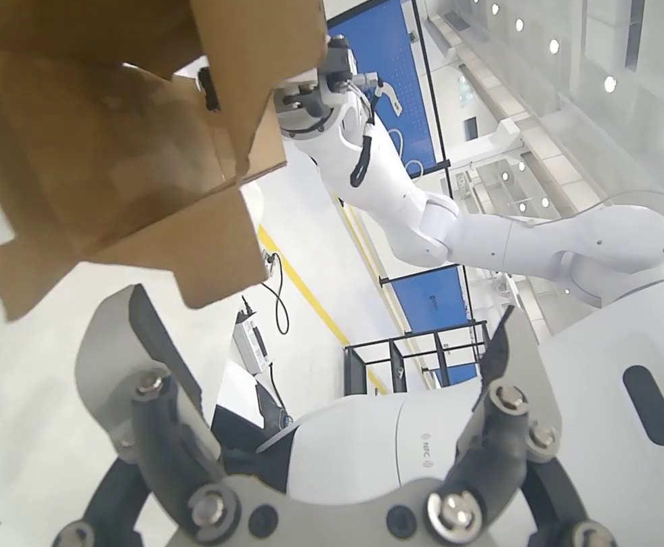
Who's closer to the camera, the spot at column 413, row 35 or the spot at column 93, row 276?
The spot at column 93, row 276 sits closer.

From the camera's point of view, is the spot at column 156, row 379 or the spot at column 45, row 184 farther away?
The spot at column 45, row 184 sits farther back.

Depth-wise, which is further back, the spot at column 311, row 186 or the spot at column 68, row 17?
It's the spot at column 311, row 186.

